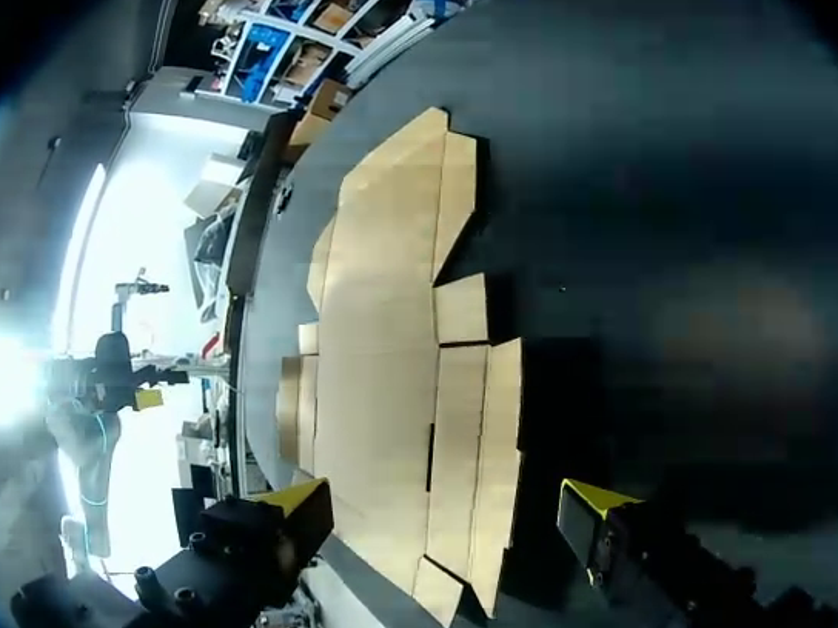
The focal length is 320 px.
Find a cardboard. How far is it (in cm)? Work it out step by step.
Location: (459, 302)
Endpoints: (459, 280), (462, 341)
Span in pixels = √((462 − 459)² + (341 − 280)²) = 61 px
Physical span ≈ 3.7 cm
Distance = focal length × physical span ÷ span in pixels = 320 × 3.7 ÷ 61 = 19.4 cm
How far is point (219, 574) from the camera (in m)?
0.053
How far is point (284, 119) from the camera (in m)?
1.513
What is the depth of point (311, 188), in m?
0.468
